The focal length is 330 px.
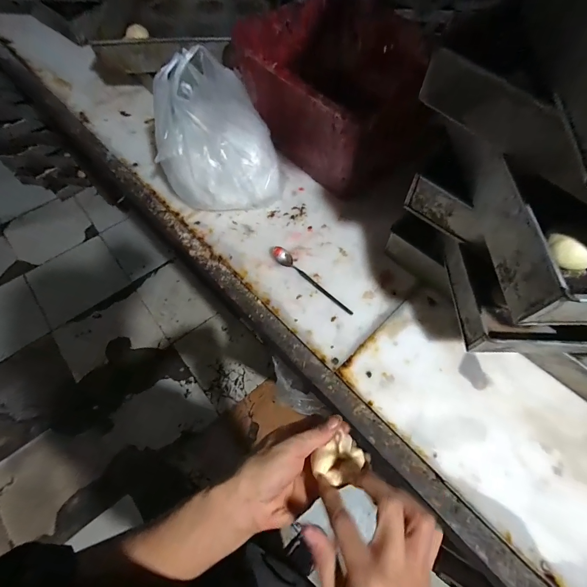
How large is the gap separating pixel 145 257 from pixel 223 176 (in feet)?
4.263

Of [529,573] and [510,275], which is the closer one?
[510,275]

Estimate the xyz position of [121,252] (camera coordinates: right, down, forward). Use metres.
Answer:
(-0.899, -0.212, 1.723)

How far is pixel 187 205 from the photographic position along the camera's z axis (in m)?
0.660

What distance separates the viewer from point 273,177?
623mm

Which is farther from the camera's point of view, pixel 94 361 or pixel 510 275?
pixel 94 361

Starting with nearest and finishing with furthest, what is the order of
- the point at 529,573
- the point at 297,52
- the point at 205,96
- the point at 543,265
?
the point at 543,265 → the point at 529,573 → the point at 205,96 → the point at 297,52

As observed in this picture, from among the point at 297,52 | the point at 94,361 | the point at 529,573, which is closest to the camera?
the point at 529,573

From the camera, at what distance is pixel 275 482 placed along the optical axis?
286mm

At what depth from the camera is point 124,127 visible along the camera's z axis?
0.751m

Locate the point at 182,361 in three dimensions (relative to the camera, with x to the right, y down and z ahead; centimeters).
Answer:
(-46.9, 28.7, 138.8)

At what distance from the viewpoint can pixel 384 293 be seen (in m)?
0.574

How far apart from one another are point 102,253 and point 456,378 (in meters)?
1.872

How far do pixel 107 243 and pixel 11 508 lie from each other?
45.91 inches

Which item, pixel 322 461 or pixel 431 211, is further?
pixel 431 211

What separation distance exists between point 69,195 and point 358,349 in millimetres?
1945

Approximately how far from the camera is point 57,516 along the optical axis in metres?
1.124

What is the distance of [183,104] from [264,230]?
0.242 m

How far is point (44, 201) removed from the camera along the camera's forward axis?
173.9cm

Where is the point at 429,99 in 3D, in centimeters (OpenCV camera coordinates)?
(14.8, -21.1, 35.9)

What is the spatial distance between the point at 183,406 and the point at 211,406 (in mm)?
111

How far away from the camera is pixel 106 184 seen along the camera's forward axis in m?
1.631

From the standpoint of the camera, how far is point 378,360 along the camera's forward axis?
52.1 cm
